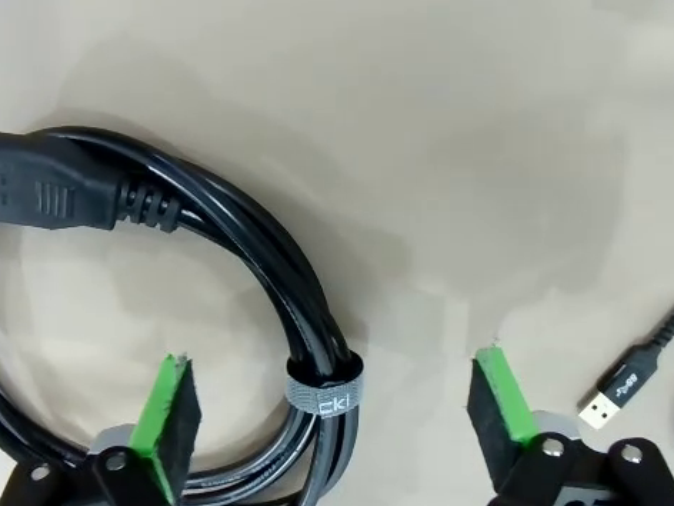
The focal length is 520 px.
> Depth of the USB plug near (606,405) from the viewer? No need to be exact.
17 centimetres
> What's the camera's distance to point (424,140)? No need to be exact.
14 centimetres
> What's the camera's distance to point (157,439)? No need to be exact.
11 centimetres
